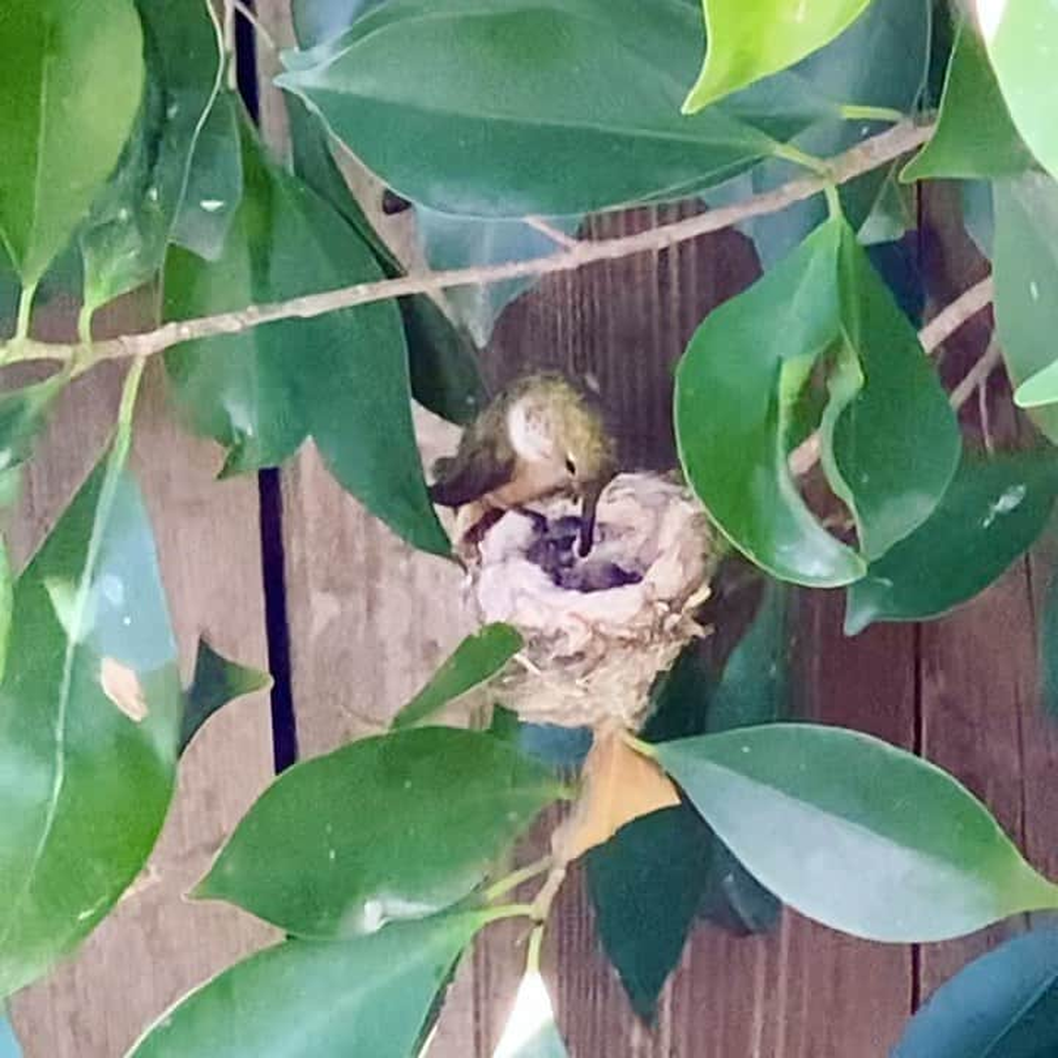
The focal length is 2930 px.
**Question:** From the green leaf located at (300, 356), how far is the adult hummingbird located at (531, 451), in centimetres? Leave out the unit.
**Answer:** 6.9

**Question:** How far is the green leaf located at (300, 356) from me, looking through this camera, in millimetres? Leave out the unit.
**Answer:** 524

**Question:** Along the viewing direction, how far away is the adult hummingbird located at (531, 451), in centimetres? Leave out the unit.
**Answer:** 57.7

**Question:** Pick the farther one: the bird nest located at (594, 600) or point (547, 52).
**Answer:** bird nest located at (594, 600)

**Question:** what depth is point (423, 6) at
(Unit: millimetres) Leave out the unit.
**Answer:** 477

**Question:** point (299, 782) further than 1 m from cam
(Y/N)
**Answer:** N

